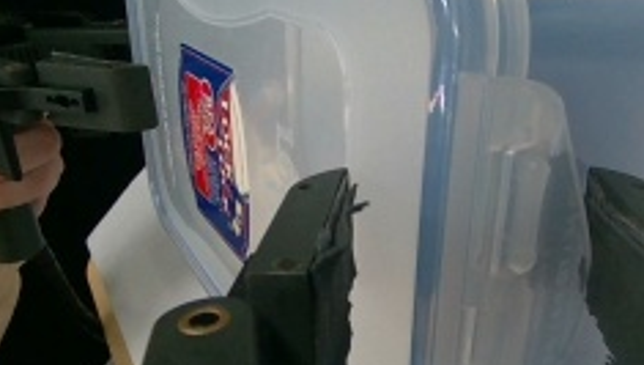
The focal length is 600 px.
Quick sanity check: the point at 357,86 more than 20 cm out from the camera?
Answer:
no
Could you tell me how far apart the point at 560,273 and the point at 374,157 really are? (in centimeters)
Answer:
3.6 cm
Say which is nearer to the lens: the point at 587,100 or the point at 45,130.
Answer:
the point at 587,100
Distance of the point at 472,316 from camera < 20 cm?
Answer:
yes
